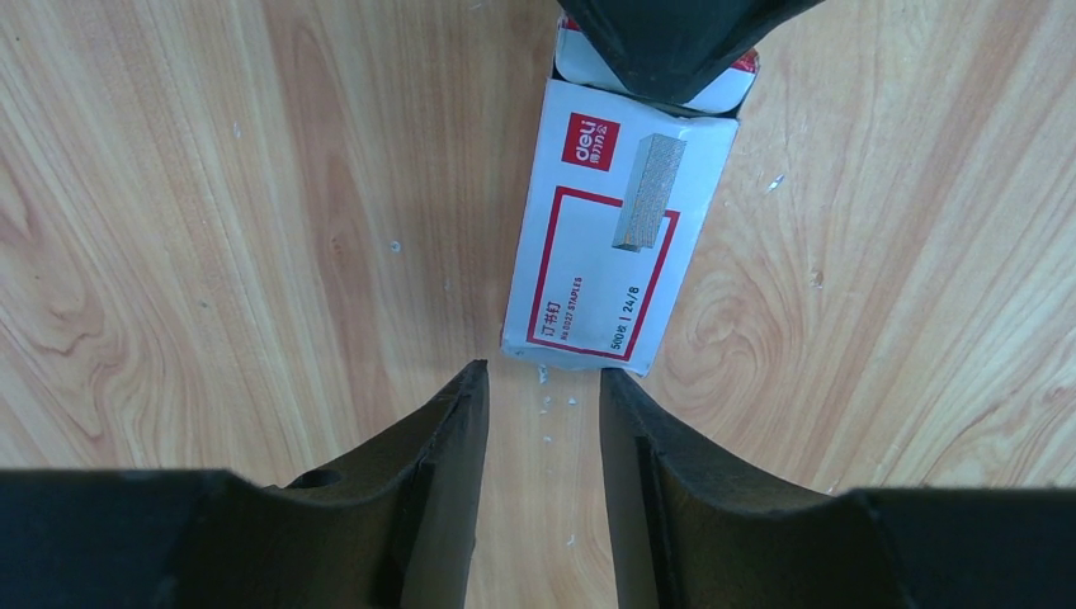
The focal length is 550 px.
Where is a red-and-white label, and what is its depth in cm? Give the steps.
Pixel: (595, 288)
Edges: (540, 263), (653, 288)
Span in the image = sqrt((653 - 540)^2 + (288 - 263)^2) = 116 px
Physical span ≈ 2.6 cm
Depth = focal length * physical span / span in the image = 550 * 2.6 / 116 = 12.3 cm
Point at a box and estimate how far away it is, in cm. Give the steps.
Pixel: (629, 152)
Edges: (531, 187), (703, 218)
Span in the image = sqrt((703 - 531)^2 + (218 - 187)^2) = 175 px
Physical span ≈ 3.7 cm
Depth = focal length * physical span / span in the image = 550 * 3.7 / 175 = 11.6 cm
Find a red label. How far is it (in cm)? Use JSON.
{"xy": [591, 132], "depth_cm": 10.9}
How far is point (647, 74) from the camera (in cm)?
8.9
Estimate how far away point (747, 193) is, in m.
0.12
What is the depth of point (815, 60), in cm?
10.7
